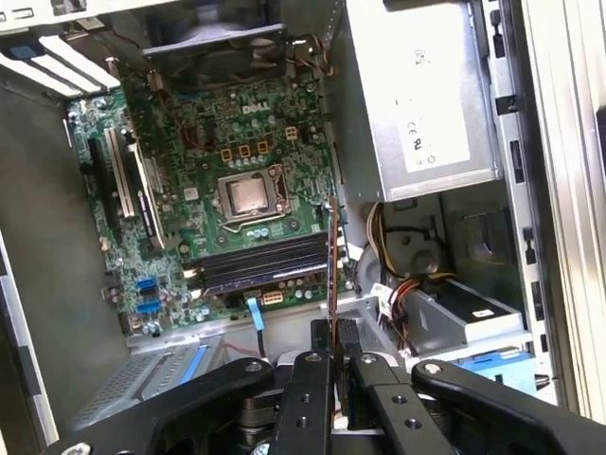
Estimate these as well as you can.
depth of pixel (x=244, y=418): 11 cm
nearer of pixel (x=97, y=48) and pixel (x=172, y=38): pixel (x=172, y=38)
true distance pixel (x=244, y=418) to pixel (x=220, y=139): 31 cm
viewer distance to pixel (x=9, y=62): 27 cm
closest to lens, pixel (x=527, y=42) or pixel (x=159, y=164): pixel (x=527, y=42)
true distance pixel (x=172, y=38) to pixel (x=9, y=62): 14 cm
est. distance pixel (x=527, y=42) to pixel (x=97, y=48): 29 cm
